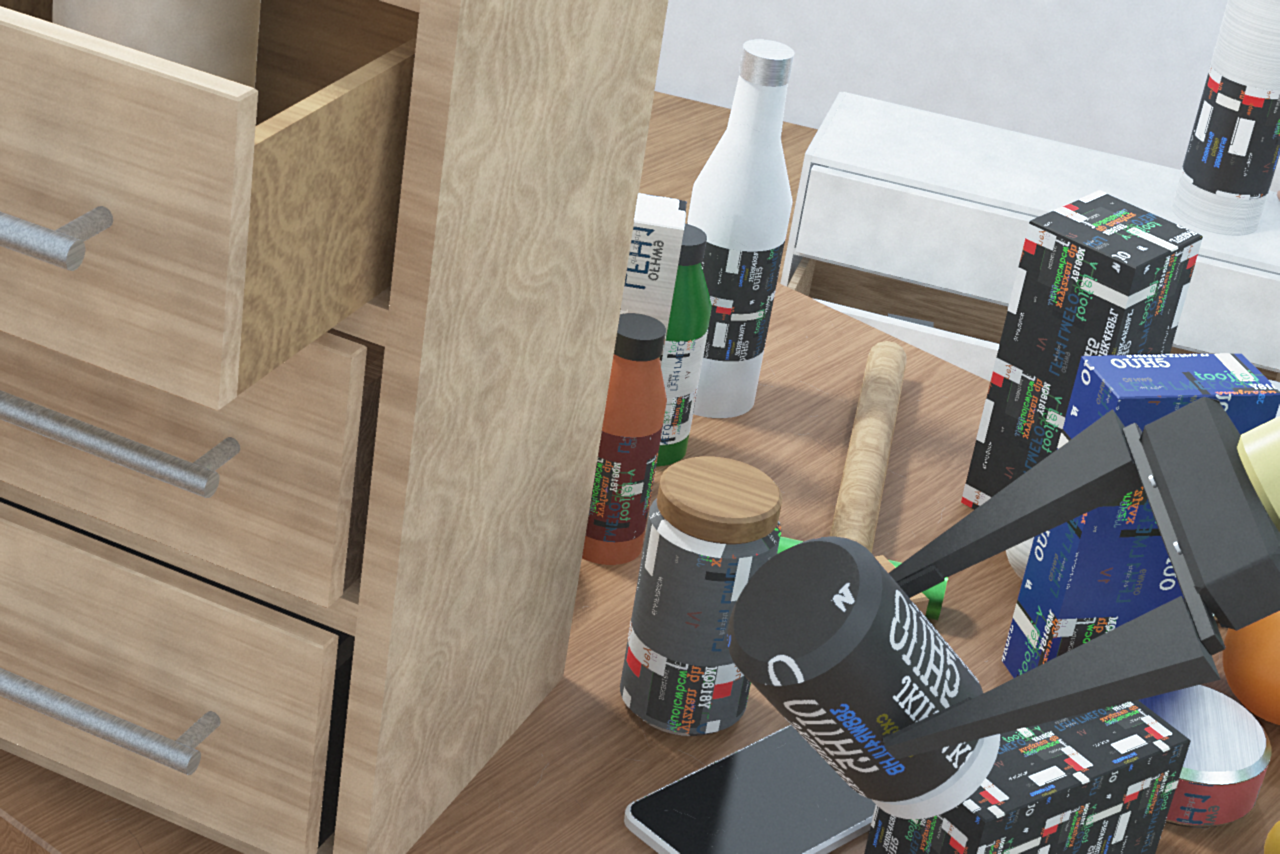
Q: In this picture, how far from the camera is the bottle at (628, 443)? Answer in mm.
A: Roughly 1307 millimeters.
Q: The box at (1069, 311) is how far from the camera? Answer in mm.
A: Depth: 1367 millimeters.
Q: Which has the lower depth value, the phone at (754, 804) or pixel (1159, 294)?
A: The phone at (754, 804) is nearer the lens.
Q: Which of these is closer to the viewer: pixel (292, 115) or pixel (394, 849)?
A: Pixel (292, 115), I think.
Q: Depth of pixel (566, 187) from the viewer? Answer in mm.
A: Approximately 1028 millimeters.
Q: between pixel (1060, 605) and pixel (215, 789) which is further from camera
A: That's pixel (1060, 605).
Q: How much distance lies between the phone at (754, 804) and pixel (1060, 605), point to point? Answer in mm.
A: Estimated: 203 millimeters.
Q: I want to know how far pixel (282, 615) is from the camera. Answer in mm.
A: 1026 millimeters or so.
